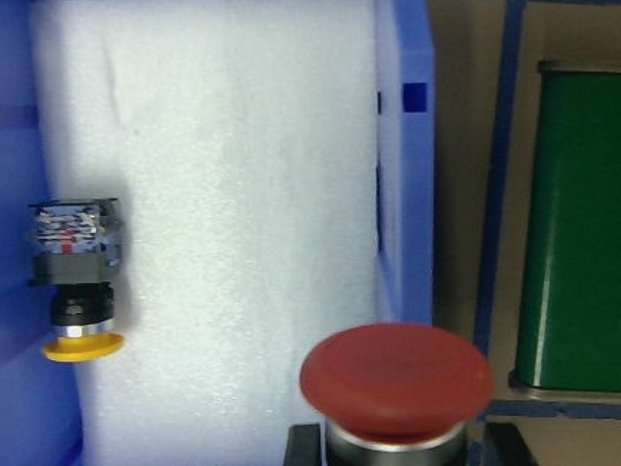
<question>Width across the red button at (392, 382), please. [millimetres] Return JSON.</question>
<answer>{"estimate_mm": 43}</answer>
